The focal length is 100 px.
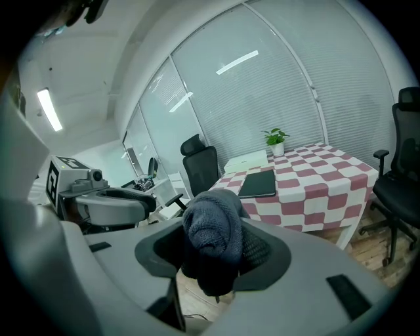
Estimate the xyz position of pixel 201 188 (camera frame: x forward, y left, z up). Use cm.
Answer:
(111.1, 10.1, -23.1)

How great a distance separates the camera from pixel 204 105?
93.1 cm

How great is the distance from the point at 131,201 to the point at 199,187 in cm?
105.0

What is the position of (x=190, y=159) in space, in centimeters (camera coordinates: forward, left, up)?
(115.7, 23.8, 11.2)

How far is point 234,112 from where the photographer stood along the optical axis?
0.82 m

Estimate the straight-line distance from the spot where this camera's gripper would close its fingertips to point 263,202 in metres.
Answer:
0.32

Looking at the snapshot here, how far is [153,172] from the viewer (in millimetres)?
1607

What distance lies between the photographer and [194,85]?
2.914 feet

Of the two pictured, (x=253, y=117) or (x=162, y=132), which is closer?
(x=253, y=117)

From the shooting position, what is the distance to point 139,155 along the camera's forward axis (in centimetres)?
215.3

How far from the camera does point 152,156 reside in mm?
1809

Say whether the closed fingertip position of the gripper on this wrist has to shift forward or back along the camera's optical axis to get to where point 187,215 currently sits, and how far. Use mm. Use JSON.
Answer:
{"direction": "back", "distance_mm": 19}

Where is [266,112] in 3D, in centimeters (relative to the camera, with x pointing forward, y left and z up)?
(68.8, -46.4, 46.4)

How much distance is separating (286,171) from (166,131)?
59.14 inches

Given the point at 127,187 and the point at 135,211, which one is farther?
the point at 127,187

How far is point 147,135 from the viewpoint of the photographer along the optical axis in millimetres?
1641

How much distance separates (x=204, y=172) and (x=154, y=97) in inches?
55.64

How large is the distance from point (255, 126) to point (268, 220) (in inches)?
29.22

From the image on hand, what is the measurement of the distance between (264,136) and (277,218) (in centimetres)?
68.9

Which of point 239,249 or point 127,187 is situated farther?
point 127,187

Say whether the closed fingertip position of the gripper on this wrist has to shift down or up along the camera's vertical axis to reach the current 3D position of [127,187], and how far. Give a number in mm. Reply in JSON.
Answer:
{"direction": "down", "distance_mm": 367}

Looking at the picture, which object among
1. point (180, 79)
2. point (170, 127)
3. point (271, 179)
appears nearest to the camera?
point (271, 179)

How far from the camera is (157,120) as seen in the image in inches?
53.60

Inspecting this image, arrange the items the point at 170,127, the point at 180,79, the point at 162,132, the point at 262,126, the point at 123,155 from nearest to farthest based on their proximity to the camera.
1. the point at 262,126
2. the point at 180,79
3. the point at 170,127
4. the point at 162,132
5. the point at 123,155

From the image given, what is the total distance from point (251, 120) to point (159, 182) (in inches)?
66.13

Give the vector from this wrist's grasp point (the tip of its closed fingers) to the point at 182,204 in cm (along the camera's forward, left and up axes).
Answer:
(101.1, 32.6, -38.4)

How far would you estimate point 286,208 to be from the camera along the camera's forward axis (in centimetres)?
29.3
